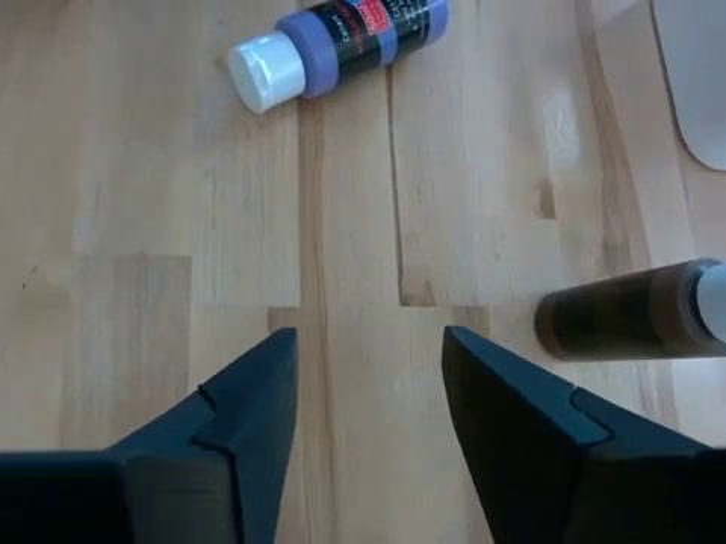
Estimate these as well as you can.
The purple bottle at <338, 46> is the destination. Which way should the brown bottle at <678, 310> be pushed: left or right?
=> left
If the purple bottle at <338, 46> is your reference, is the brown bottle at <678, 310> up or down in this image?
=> down
